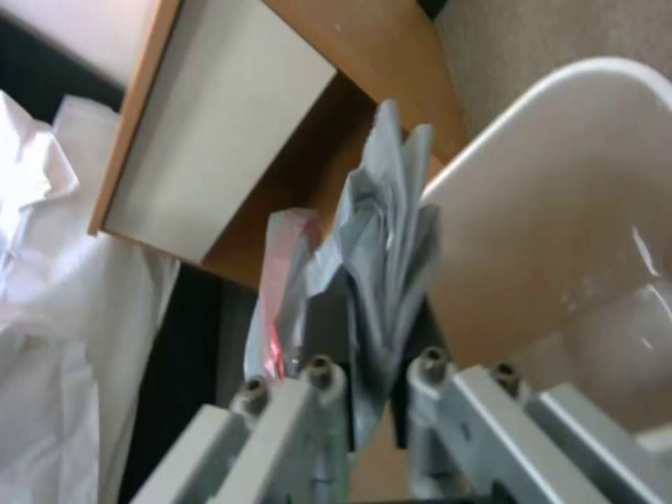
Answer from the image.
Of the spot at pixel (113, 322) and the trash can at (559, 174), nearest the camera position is the trash can at (559, 174).
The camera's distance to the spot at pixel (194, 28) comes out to 310 millimeters.
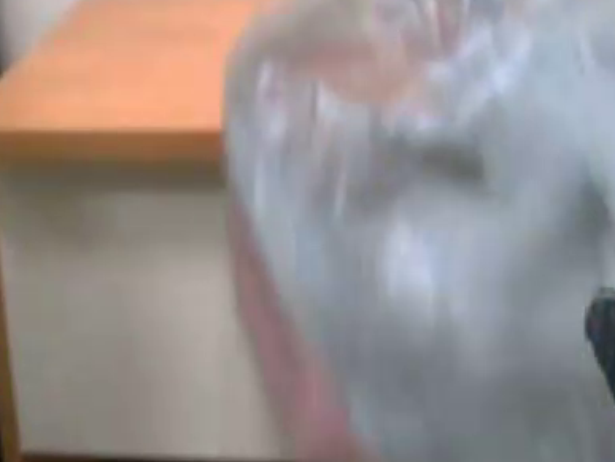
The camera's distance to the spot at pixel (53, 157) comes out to 386 millimeters.
